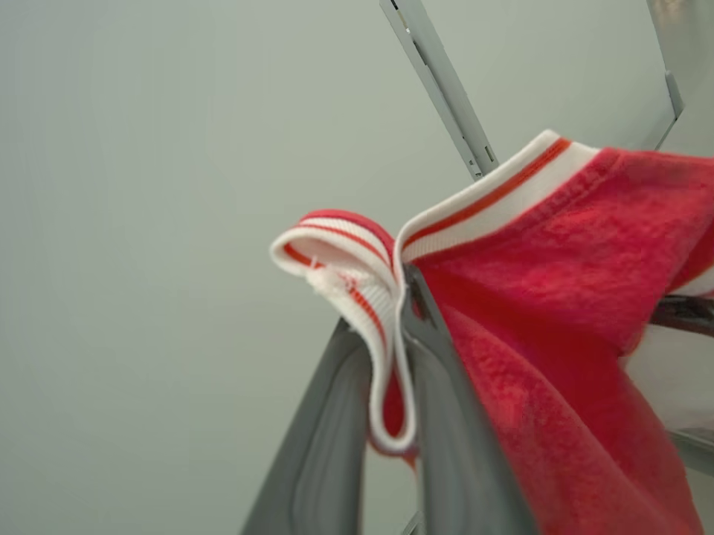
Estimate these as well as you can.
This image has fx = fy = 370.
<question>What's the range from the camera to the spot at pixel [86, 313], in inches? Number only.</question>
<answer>15.9</answer>
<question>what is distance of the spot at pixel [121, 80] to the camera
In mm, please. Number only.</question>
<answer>394</answer>
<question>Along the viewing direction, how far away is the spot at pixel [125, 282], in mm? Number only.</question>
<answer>421</answer>
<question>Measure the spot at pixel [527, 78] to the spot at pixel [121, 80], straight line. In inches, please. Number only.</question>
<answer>29.0</answer>
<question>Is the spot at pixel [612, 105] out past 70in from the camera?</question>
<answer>No</answer>
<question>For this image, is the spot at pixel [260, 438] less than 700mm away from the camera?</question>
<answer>Yes</answer>
